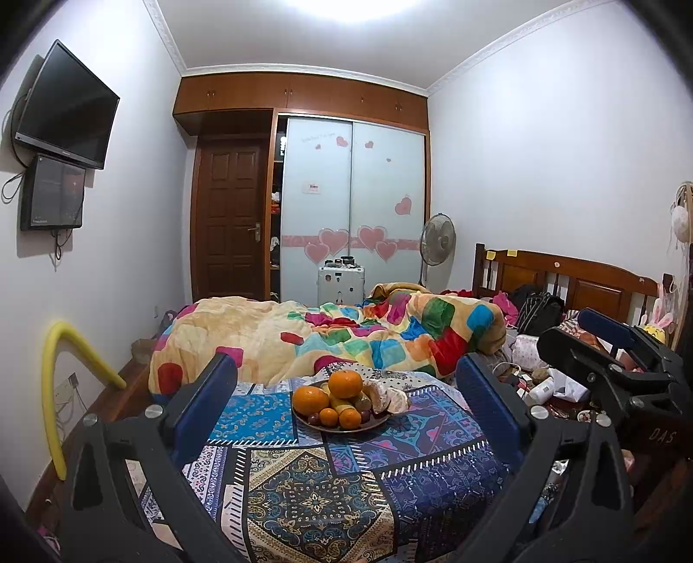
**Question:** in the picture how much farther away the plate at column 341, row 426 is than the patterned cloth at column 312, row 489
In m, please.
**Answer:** I'd say 0.127 m.

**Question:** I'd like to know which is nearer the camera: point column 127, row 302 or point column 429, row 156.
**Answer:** Looks like point column 127, row 302.

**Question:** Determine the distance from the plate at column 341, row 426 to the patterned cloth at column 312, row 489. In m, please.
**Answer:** It comes to 0.137 m.

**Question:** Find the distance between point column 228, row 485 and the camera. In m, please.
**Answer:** Roughly 0.254 m from the viewpoint.

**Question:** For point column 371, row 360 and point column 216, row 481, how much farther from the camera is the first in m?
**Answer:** That's about 0.551 m.

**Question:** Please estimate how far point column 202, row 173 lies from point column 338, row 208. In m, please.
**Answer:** Around 1.637 m, point to point.

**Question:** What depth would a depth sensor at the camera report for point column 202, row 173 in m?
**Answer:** About 2.471 m.

